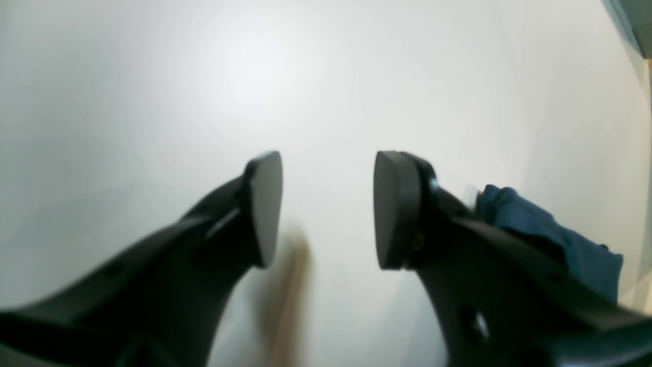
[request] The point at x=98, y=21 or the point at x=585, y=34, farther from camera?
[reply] The point at x=585, y=34 sits farther back.
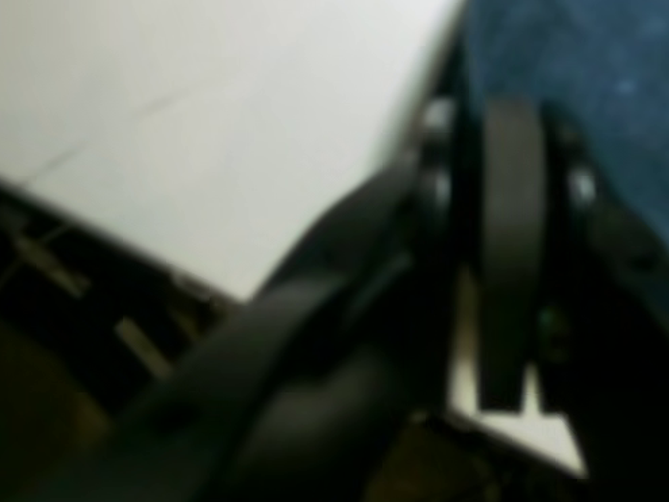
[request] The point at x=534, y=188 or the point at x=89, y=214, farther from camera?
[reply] The point at x=89, y=214 sits farther back.
